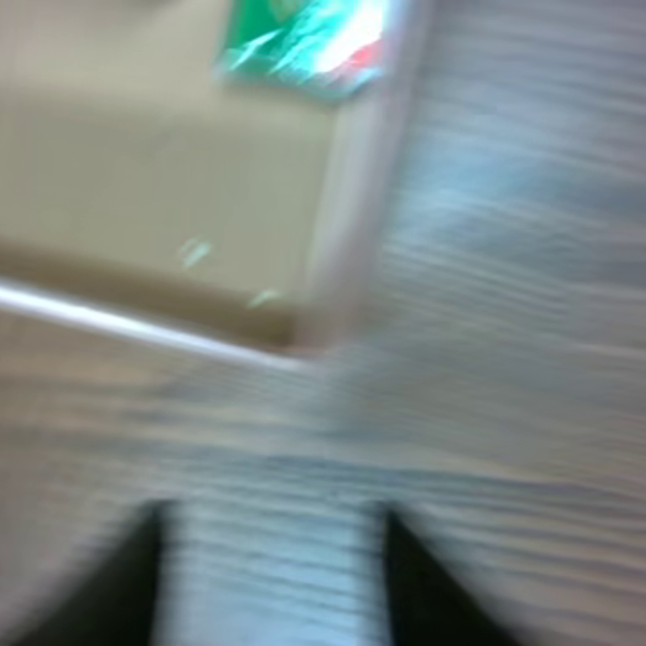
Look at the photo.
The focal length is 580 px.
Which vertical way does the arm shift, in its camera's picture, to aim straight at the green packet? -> Up.
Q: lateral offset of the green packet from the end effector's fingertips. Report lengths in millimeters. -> Right by 12 mm.
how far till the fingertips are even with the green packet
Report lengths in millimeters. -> About 145 mm.
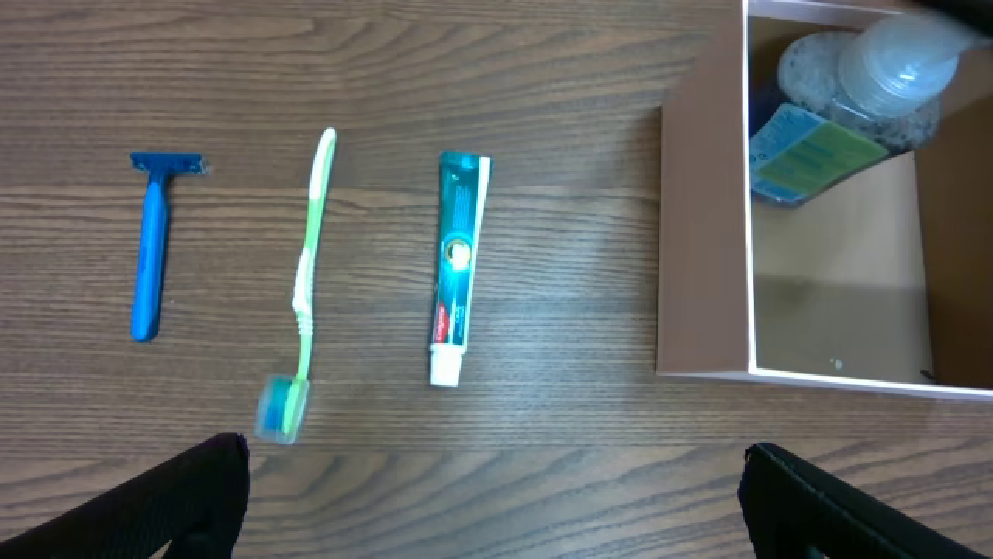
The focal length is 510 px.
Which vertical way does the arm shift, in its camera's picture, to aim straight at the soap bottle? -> Up.
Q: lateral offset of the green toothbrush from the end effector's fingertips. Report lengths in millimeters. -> Left by 118 mm.
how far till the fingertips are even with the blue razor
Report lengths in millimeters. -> About 229 mm.
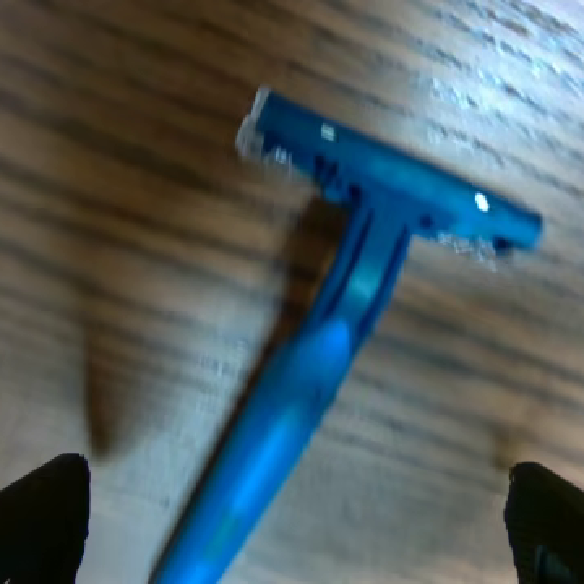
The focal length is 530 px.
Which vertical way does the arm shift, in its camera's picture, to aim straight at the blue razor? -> Up.
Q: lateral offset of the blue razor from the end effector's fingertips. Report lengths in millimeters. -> Right by 15 mm.
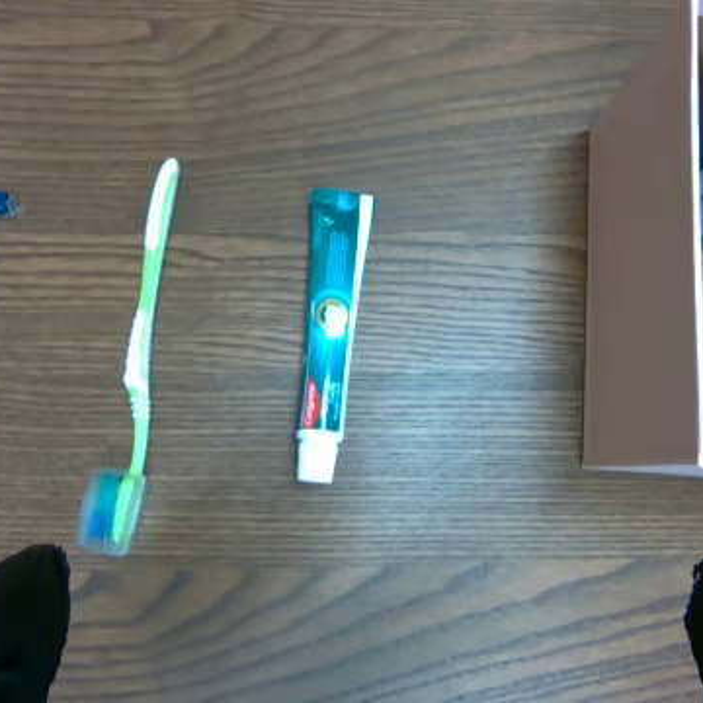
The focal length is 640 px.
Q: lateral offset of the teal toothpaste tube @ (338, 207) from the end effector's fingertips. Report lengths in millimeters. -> Left by 22 mm.
